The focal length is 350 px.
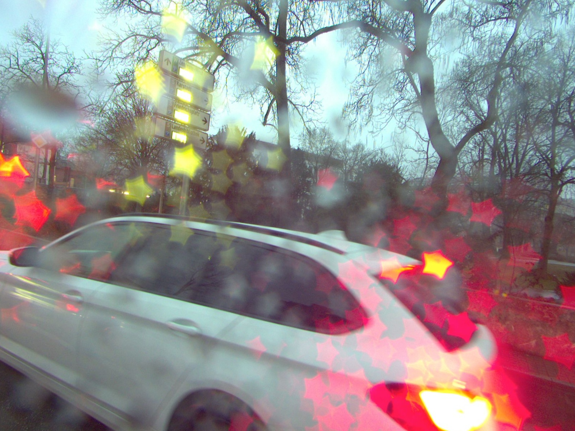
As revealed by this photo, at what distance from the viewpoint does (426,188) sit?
8386 millimetres

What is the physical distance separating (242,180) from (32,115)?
21.2 metres

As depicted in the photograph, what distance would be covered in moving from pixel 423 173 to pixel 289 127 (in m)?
9.66

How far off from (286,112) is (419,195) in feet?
22.8

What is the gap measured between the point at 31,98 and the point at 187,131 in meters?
7.97

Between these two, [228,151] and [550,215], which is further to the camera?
[228,151]

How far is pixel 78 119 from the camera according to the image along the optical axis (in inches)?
558

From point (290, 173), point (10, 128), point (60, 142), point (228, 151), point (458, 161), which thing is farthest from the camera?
point (228, 151)

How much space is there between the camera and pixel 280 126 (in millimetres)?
1937

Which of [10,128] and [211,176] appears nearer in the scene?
[10,128]

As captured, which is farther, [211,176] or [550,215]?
[211,176]

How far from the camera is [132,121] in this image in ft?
29.8

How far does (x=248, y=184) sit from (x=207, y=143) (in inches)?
804

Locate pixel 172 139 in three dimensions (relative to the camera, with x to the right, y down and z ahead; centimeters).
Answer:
(-313, -199, 958)

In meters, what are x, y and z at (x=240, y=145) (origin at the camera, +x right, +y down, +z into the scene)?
(-4.46, -6.30, 33.22)

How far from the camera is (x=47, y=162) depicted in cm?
1718

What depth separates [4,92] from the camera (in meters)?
12.8

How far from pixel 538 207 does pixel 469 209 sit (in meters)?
25.2

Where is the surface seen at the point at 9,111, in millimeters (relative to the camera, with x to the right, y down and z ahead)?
(-10373, -3743, 12946)

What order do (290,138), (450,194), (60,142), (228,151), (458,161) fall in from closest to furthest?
(290,138) < (450,194) < (458,161) < (60,142) < (228,151)

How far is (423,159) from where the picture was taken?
11155 millimetres

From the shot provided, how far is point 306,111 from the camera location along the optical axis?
197 cm

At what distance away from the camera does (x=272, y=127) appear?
1.94 meters
